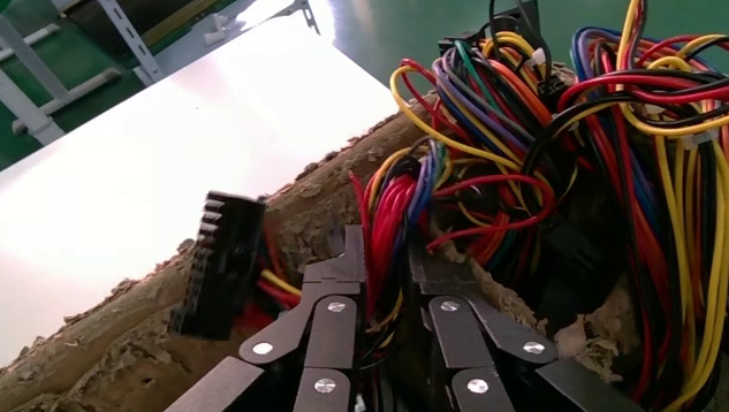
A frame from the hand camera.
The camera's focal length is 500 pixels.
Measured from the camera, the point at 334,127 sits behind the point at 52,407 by 496 millimetres.
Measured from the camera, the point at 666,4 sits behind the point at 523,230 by 1554 millimetres.
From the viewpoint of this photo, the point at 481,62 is 164 millimetres away.
